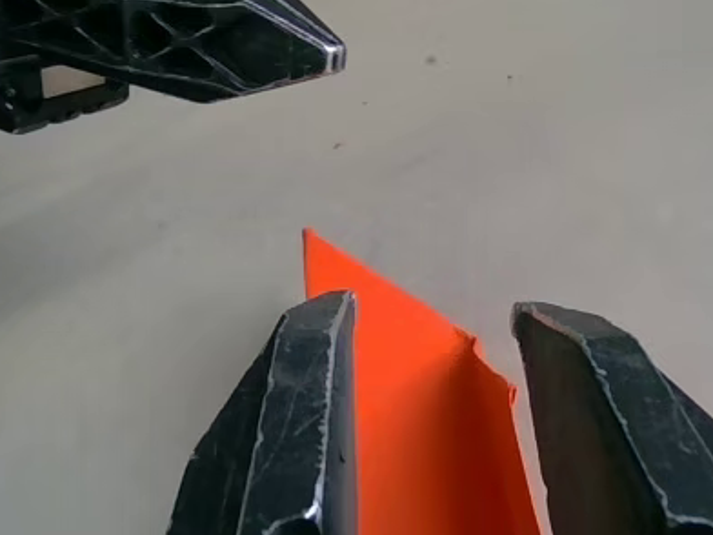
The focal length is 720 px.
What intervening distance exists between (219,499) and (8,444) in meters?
0.207

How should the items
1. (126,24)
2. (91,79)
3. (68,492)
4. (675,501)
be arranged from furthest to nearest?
(68,492) > (91,79) > (126,24) > (675,501)

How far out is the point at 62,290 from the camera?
0.931ft

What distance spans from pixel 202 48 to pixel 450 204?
0.122 meters

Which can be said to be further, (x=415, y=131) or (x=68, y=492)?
(x=415, y=131)

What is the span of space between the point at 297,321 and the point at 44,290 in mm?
232

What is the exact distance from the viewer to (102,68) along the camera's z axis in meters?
0.156

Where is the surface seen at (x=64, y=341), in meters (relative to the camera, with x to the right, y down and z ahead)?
(-0.105, 0.026, 0.264)

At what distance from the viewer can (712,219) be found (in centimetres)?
20.4

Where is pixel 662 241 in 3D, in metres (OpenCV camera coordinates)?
(0.090, -0.008, 0.204)

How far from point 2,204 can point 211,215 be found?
121mm

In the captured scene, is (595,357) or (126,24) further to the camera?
(126,24)

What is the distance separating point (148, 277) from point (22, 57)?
120mm

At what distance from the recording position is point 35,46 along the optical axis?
0.525 ft

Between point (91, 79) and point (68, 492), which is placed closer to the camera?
point (91, 79)

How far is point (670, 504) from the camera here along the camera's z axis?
0.198 feet

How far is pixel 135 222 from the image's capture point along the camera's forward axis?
0.974 feet

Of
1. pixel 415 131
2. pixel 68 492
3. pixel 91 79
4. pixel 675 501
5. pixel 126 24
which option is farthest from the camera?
pixel 415 131

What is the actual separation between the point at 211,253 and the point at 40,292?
75 mm

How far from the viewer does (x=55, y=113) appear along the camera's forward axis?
17.6cm

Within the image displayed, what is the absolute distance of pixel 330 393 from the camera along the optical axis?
7.2 cm

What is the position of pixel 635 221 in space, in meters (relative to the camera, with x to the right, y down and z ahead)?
(0.085, -0.014, 0.212)

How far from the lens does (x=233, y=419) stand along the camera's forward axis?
7.1 centimetres
